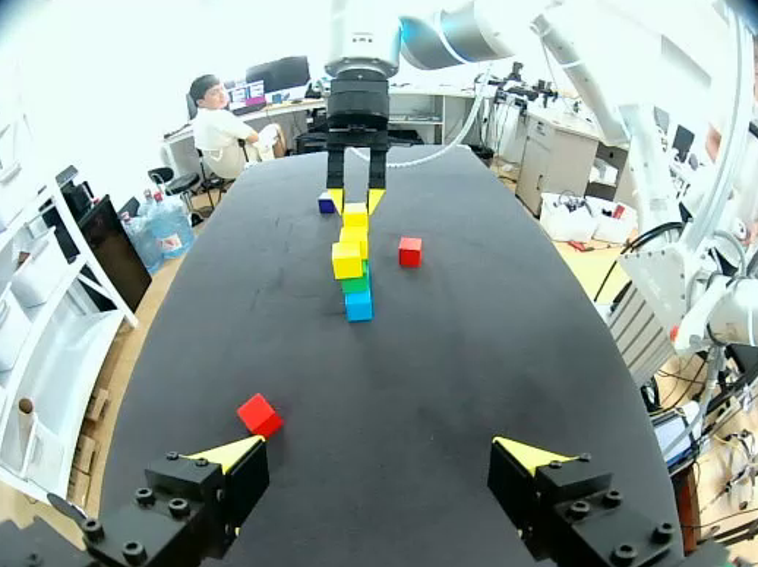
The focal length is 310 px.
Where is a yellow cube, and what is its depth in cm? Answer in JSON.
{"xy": [344, 253], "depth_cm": 32.6}
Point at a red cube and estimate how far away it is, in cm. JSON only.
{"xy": [256, 411], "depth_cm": 27.8}
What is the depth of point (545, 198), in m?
1.767
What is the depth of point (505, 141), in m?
2.190
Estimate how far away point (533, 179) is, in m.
1.868
